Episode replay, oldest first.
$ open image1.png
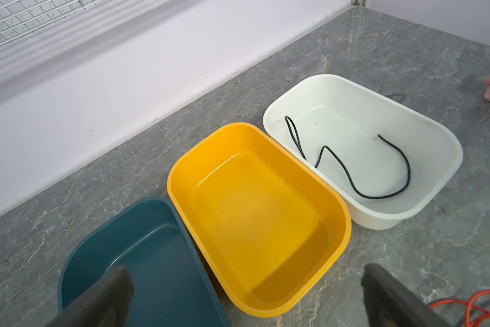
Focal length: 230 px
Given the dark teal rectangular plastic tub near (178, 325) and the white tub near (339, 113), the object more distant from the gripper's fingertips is the white tub.
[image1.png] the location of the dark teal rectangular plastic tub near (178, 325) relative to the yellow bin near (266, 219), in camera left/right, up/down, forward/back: 115 millimeters to the left, 108 millimeters down and 54 millimeters back
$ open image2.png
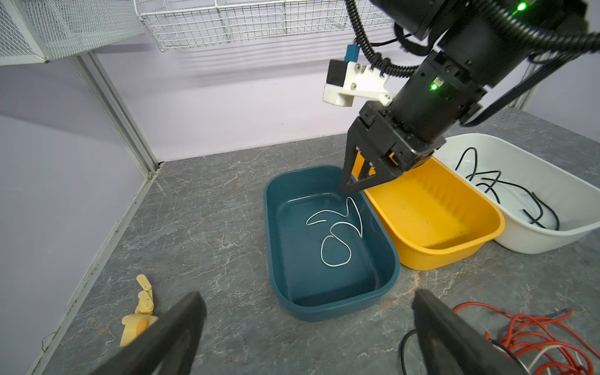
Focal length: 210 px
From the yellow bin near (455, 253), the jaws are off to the left as seen in the photo.
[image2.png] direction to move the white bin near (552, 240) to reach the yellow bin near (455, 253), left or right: left
